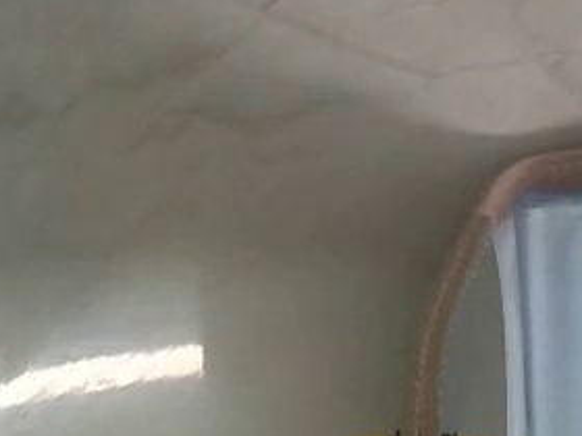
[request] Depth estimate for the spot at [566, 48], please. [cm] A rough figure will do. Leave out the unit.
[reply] 14
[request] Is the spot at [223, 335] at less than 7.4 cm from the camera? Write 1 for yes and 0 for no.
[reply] 0
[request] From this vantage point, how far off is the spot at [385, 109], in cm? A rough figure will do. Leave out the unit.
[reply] 13
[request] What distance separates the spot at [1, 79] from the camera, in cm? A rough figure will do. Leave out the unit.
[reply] 12
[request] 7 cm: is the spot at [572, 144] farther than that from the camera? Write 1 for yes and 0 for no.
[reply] 1
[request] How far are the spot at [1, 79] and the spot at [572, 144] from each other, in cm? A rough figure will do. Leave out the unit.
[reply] 9
